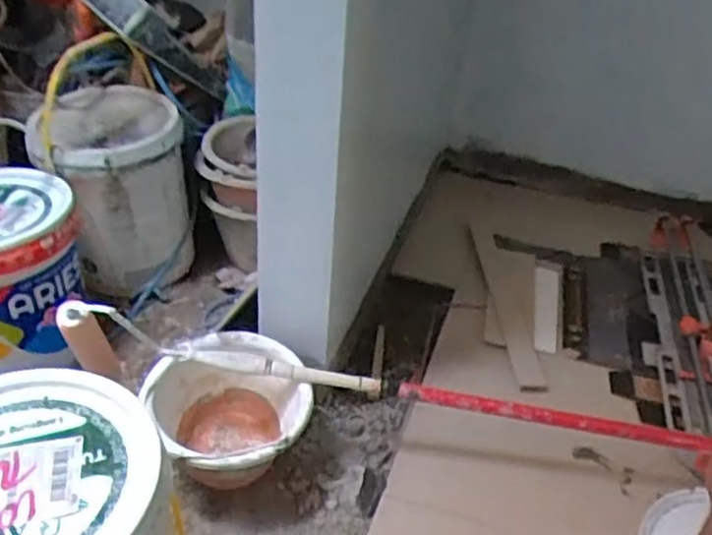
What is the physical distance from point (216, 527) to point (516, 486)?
475mm

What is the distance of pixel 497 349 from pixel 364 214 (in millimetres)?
927

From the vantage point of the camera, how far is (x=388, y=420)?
1.250 m

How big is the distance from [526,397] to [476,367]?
10.6 centimetres

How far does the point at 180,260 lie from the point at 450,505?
78.0cm

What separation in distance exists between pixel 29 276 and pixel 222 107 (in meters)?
0.621

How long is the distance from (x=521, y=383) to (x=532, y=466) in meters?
0.176

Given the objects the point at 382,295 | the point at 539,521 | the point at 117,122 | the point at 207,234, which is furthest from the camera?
the point at 207,234

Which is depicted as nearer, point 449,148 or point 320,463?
point 320,463

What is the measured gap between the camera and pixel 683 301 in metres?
1.536

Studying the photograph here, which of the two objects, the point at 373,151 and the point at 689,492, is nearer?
the point at 689,492

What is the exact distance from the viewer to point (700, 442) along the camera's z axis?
108.5 centimetres

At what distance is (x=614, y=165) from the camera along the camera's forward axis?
1656 millimetres

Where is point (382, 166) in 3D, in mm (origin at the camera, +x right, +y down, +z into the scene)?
(73, -283, 1987)

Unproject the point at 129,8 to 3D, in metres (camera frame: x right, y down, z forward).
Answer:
(-0.432, -0.494, 1.348)

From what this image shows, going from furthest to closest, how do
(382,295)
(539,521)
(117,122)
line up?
(382,295) > (117,122) > (539,521)

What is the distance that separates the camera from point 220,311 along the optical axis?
4.776 ft

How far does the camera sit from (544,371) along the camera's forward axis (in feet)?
4.356

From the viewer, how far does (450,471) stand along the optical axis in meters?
1.143

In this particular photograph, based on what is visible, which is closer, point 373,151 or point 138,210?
point 138,210

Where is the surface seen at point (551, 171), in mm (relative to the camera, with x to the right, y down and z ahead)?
(504, -248, 1826)

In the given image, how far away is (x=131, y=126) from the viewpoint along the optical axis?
1.348m

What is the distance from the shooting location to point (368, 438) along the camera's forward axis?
1.220m
